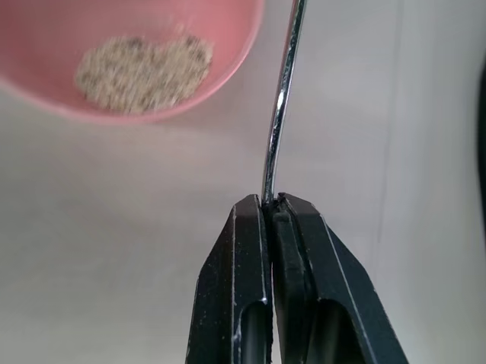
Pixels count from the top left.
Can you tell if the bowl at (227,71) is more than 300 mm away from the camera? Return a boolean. False
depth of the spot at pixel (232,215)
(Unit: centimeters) It's roughly 7.7 cm from the lens.
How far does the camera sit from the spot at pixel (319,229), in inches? 2.8 in from the camera.
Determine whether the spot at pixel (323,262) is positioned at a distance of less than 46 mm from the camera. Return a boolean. False
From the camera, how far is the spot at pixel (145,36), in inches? Estimated at 6.1 in.
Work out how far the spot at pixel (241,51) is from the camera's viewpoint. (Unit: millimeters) It's roughly 147 mm from the lens.
